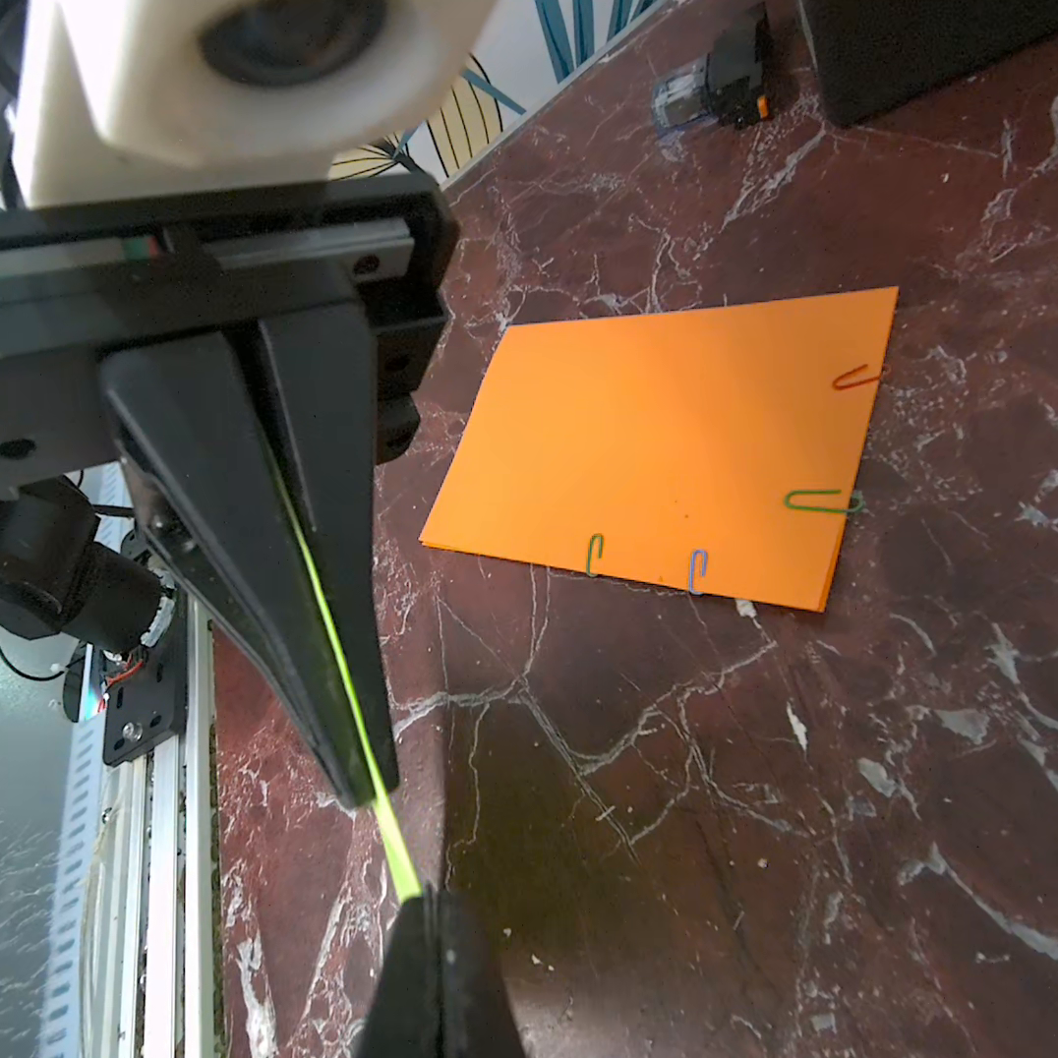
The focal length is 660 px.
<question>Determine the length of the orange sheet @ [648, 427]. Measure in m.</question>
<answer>It's 0.208 m long.</answer>
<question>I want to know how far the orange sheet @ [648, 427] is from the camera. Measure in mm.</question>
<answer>I'd estimate 339 mm.</answer>
